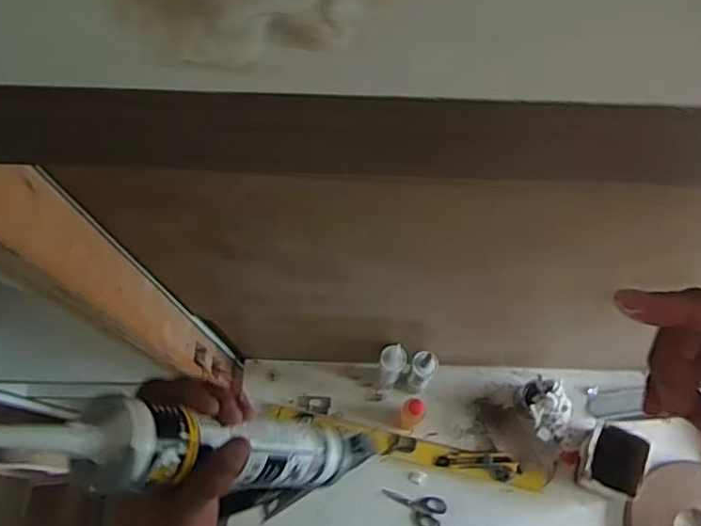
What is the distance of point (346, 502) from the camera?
3.879 ft

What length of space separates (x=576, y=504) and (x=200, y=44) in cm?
120.7

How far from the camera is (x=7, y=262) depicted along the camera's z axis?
20.86 inches

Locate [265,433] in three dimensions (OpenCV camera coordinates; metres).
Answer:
(-0.057, 0.116, 0.403)

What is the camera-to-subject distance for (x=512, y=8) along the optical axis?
0.645m

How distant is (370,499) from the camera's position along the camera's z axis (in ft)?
3.914

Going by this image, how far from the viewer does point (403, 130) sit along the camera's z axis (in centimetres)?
65.3

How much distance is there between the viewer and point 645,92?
64.6cm

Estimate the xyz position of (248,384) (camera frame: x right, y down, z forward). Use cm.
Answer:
(-22.2, 26.6, 130.0)

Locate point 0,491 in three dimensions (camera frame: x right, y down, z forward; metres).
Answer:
(-0.859, 0.562, 1.480)

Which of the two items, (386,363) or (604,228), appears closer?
(604,228)

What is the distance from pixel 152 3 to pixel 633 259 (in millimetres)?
594

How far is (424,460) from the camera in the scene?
121.6 cm

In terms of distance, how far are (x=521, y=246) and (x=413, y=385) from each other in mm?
545

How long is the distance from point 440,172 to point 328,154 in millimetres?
146

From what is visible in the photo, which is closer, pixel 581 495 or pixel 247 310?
pixel 247 310

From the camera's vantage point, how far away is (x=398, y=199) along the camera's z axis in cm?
67.9

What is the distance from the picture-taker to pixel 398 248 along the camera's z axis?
27.49 inches

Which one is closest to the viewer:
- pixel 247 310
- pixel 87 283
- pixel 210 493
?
pixel 210 493

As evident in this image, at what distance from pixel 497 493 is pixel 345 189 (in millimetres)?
843

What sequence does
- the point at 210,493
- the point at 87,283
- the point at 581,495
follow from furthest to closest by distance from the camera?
the point at 581,495, the point at 87,283, the point at 210,493

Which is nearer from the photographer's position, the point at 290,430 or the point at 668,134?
the point at 290,430

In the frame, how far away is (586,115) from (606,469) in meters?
0.789
